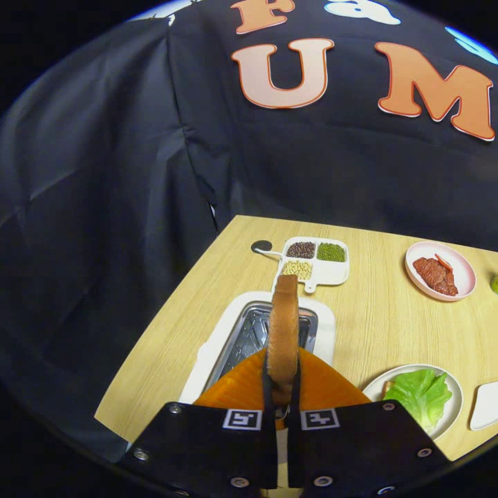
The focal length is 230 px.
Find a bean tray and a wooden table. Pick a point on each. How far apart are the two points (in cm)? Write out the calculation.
Bean tray: pixel (315, 262), depth ≈ 51.4 cm
Wooden table: pixel (380, 319), depth ≈ 40.1 cm
Difference in the image plane ≈ 17.3 cm
Depth difference = 51.4 − 40.1 = 11.3 cm
Total distance = √(difference in the image plane² + depth difference²) = √(17.3² + 11.3²) = 20.7 cm
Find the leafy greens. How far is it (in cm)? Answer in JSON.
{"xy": [421, 393], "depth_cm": 23.6}
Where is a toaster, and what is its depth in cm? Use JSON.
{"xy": [256, 331], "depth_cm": 25.8}
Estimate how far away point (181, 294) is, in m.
0.463
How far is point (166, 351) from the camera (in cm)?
34.1
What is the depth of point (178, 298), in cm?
45.4
